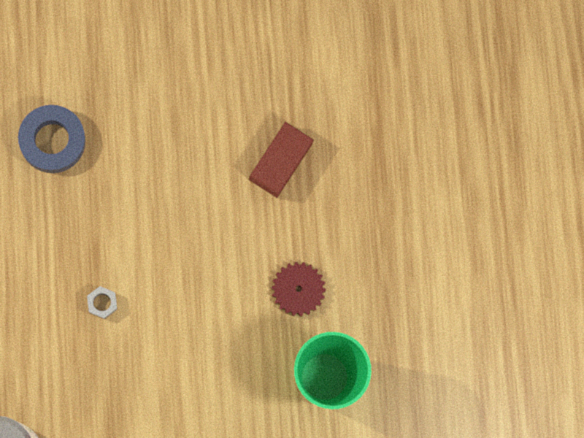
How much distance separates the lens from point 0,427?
1.547 m

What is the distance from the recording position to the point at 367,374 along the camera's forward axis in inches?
63.06

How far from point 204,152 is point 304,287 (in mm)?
159

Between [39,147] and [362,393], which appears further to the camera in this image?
[39,147]

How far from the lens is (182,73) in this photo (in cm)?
172.7

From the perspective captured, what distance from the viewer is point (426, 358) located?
1701mm

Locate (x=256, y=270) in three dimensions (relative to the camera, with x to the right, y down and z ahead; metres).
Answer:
(-0.033, 0.048, 1.703)

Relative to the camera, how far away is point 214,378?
1686 mm

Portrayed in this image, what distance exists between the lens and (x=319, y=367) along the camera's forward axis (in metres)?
1.689

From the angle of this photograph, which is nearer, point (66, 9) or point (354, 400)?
point (354, 400)

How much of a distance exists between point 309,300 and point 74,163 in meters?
0.253

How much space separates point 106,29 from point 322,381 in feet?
1.275

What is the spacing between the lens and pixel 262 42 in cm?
173.6

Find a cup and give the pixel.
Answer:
(332,370)

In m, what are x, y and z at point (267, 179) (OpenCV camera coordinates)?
(-0.023, -0.036, 1.691)

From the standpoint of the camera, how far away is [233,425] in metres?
1.680

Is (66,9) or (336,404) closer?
(336,404)

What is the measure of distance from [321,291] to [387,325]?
0.228ft
